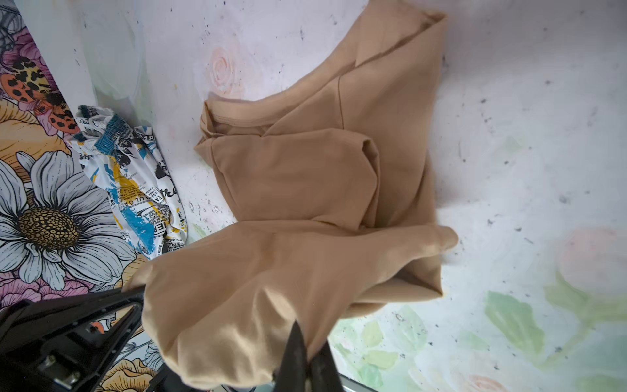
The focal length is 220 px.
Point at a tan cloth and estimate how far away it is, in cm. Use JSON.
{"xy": [316, 157], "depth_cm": 18.4}
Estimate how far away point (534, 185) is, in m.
0.13
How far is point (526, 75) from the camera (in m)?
0.11
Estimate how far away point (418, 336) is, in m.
0.21
